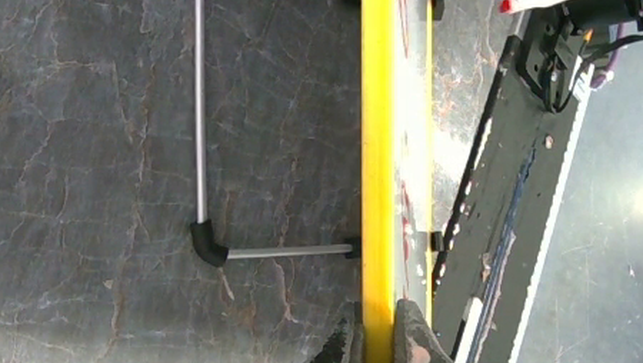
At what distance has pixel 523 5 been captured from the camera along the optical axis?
0.499 feet

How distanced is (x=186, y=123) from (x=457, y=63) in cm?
22.3

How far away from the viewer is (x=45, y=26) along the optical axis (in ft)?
0.908

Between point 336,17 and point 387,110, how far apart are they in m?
0.272

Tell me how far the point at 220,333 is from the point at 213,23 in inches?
6.26

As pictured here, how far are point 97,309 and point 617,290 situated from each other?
54.1cm

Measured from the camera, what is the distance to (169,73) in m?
0.311

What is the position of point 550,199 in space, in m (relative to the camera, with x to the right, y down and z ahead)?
(0.205, 0.016, 0.535)

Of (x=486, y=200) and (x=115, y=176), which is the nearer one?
(x=115, y=176)

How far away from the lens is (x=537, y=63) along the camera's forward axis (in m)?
0.508

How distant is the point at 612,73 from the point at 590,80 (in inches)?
1.58

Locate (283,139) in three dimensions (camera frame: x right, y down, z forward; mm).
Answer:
(-20, -23, 353)

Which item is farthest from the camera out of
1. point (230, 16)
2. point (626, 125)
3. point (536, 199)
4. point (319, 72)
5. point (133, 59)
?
point (626, 125)

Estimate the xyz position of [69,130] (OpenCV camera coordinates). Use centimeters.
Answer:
(-10.8, -2.1, 28.1)

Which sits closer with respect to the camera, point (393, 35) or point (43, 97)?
point (393, 35)

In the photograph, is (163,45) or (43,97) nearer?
(43,97)

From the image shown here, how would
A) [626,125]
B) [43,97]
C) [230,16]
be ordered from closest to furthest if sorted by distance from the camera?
[43,97]
[230,16]
[626,125]

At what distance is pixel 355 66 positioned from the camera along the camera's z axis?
1.271ft

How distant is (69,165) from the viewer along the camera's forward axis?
281 mm

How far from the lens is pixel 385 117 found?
0.120 metres

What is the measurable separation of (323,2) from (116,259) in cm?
18.8

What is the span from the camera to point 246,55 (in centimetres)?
33.9

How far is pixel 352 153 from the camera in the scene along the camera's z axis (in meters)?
0.385
